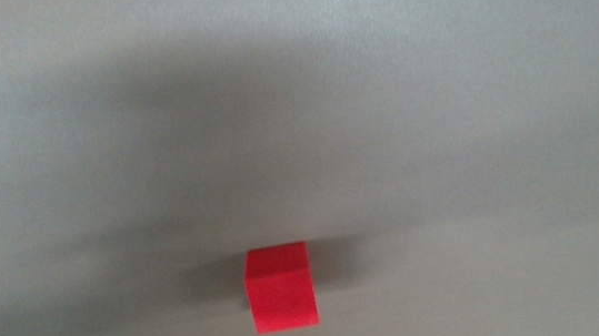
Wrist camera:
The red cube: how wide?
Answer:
36mm
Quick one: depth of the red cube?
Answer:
226mm
